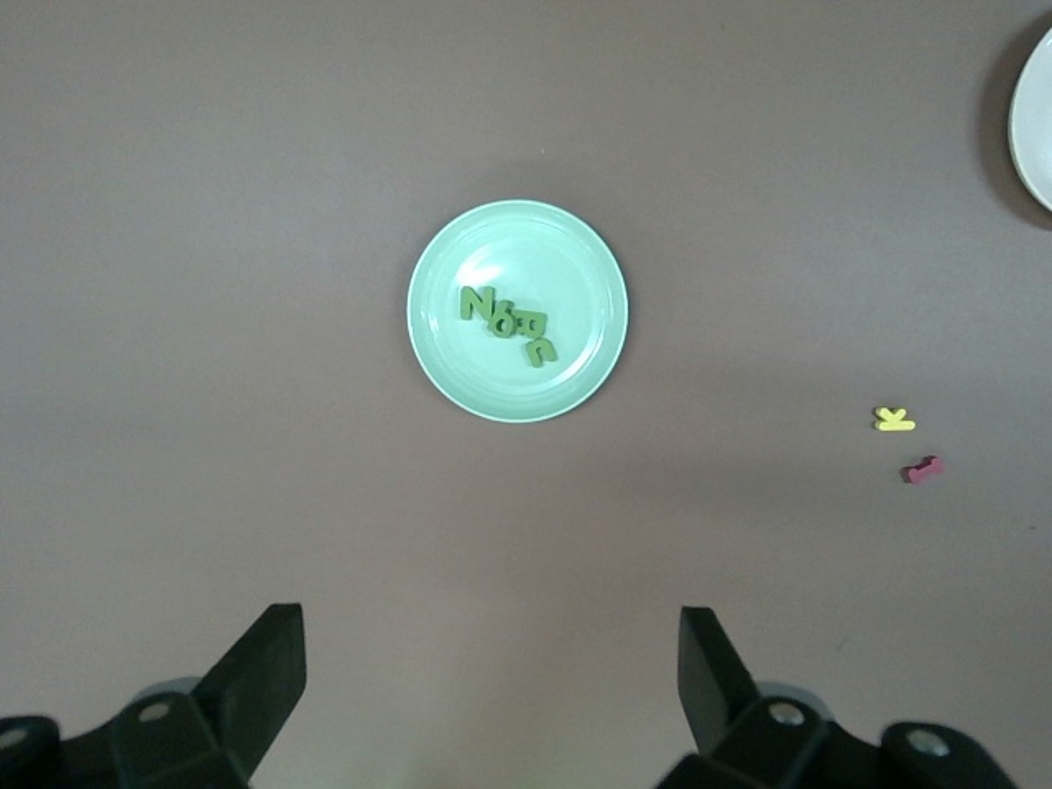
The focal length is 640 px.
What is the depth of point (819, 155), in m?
0.568
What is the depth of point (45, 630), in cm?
67.0
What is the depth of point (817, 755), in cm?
9.6
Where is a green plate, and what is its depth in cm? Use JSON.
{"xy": [484, 349], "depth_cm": 60.1}
